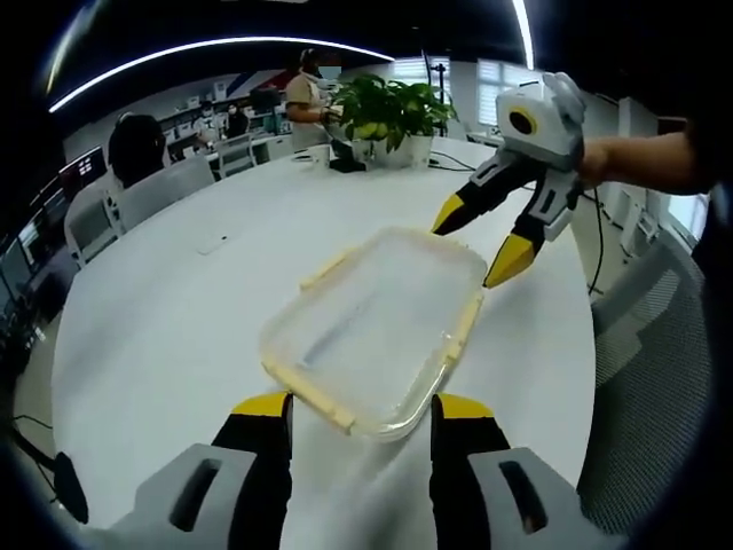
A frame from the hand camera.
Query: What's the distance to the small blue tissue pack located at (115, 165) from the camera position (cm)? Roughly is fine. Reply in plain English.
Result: I can't find the small blue tissue pack in this picture.
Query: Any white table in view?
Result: Yes.
